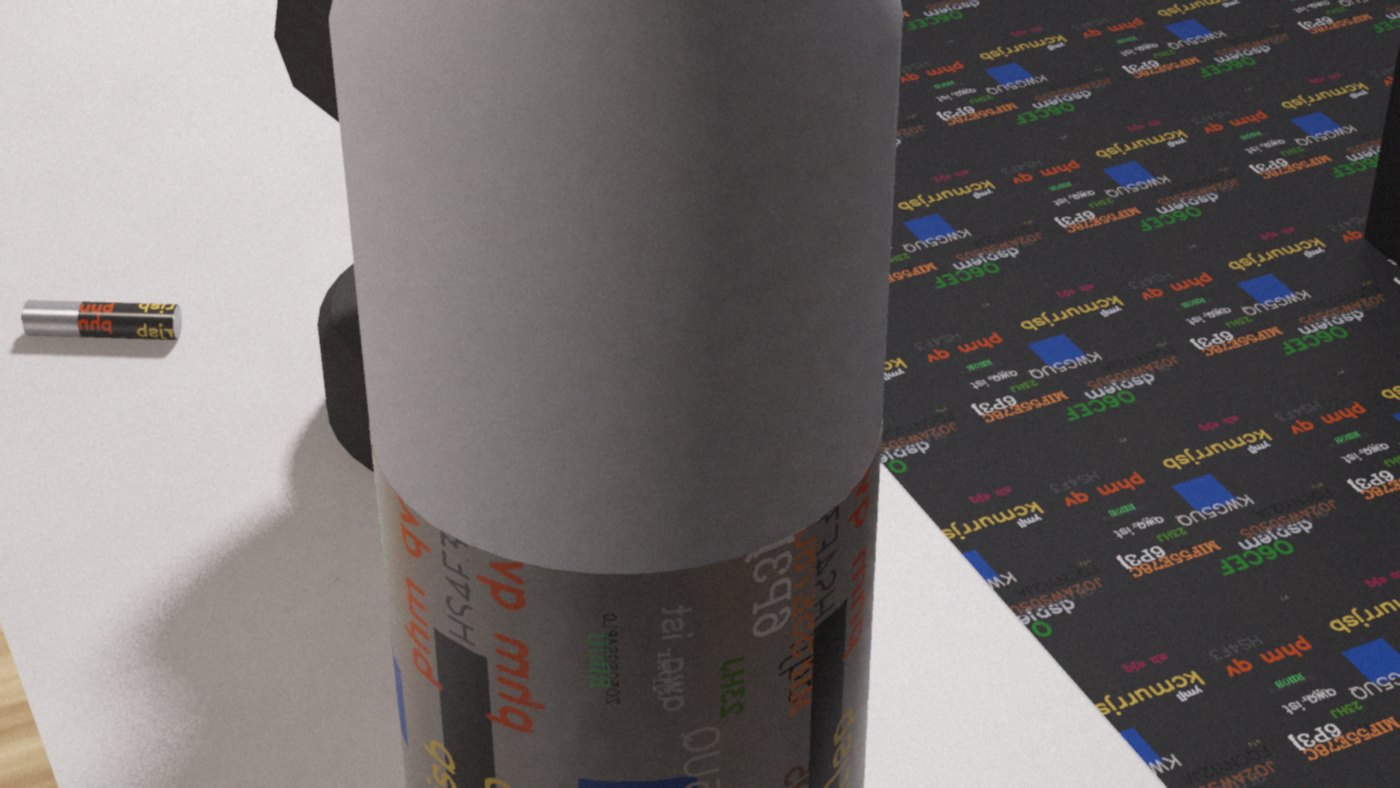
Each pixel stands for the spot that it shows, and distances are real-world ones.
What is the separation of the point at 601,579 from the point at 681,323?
5.0 cm

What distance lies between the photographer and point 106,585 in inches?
24.77

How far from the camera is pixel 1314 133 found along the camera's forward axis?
2.568 m

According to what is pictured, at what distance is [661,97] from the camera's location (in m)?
0.347

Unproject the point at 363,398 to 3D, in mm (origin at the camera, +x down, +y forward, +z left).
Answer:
(1, 646, 88)

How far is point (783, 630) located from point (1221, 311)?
6.410 ft

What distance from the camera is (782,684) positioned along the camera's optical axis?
1.373ft

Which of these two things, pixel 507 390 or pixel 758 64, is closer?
pixel 758 64

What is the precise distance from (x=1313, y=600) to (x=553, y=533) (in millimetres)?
1671

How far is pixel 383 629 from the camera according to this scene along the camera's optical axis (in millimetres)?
615

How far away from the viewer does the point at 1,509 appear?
654mm

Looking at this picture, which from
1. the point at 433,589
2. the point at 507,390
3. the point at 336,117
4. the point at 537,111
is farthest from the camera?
the point at 336,117

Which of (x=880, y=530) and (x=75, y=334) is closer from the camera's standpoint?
(x=880, y=530)

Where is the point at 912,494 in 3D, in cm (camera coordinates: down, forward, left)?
(8.4, 208.5, -17.8)

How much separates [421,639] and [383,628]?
195 millimetres

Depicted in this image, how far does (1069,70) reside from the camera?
2677 mm

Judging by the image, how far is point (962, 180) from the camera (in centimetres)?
249.4
